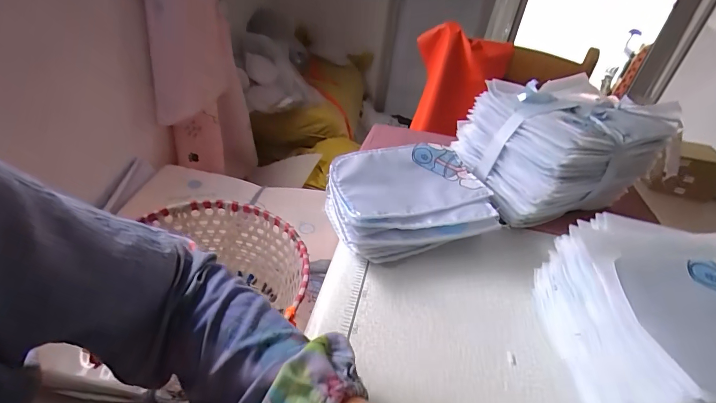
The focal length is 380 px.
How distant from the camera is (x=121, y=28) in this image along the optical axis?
1.16m

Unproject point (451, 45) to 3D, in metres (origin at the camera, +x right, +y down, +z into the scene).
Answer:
(0.237, -0.395, 0.960)

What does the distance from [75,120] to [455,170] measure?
114.9cm

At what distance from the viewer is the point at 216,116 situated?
1475 mm

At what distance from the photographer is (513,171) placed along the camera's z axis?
55.8 centimetres

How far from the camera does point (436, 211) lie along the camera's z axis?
1.640ft

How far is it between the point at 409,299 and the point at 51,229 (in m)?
0.35

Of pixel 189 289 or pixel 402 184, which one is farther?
pixel 402 184

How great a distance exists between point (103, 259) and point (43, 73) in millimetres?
1116

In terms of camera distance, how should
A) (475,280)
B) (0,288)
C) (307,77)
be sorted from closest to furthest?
(0,288), (475,280), (307,77)

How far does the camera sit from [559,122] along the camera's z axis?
0.52 metres

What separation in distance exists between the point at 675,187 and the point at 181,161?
8.291ft

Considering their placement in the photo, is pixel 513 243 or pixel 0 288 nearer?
pixel 0 288

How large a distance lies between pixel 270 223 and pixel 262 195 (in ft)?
1.44

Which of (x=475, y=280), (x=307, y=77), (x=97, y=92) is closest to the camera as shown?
(x=475, y=280)

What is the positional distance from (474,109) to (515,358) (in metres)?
0.38

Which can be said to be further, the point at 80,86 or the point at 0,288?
the point at 80,86

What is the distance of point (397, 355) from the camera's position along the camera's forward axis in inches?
15.56

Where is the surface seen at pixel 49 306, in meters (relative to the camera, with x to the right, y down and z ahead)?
(-0.200, 0.068, 0.246)

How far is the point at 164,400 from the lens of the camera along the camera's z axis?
30.52 inches

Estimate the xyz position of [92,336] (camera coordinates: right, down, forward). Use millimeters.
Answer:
(-190, 97, 271)

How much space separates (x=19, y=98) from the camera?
1.06 metres

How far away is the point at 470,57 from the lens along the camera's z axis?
0.98 m
